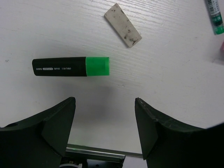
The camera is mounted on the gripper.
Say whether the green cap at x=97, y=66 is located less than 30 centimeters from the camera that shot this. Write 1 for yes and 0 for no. 1
